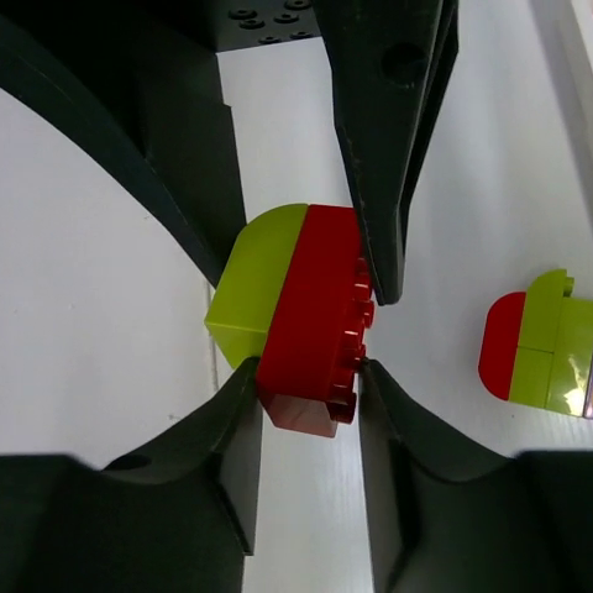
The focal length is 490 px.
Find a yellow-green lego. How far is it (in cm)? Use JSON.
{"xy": [245, 299], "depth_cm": 13.7}
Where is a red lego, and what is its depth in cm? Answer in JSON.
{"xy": [314, 351], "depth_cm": 12.7}
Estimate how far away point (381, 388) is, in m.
0.117
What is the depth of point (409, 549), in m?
0.064
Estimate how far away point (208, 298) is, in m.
0.399
